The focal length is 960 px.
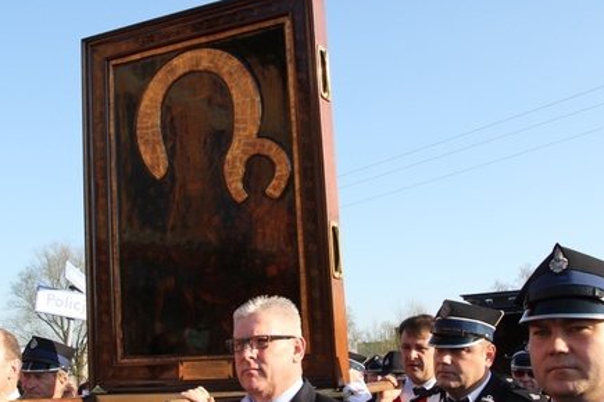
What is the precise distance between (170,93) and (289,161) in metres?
0.83

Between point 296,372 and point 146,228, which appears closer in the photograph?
point 296,372

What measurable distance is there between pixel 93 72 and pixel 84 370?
83.5 ft

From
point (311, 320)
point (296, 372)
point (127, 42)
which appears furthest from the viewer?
point (127, 42)

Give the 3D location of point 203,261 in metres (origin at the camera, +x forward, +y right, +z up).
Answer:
(4.72, -0.49, -0.30)

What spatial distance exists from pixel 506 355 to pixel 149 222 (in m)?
5.14

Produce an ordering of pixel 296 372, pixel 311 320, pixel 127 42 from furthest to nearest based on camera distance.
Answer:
pixel 127 42 > pixel 311 320 > pixel 296 372

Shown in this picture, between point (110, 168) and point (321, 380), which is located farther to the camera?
point (110, 168)

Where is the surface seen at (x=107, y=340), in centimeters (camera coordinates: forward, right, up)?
(492, -101, -72)

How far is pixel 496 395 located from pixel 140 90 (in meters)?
2.35

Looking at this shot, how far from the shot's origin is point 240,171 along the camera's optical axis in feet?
15.2

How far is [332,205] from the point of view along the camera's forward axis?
4.40 metres

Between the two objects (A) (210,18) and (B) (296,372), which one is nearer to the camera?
(B) (296,372)

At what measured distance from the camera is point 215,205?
4.72 meters

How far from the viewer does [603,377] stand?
2640 millimetres

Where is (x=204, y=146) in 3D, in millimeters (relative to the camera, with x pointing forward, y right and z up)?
(4795, -486, 274)

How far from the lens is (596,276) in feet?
9.08

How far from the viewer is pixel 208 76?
4.80 m

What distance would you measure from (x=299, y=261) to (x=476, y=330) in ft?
3.12

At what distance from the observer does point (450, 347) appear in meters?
4.60

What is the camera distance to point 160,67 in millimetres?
4965

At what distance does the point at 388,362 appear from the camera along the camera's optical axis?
9.41 metres

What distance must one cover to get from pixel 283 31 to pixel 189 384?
68.8 inches
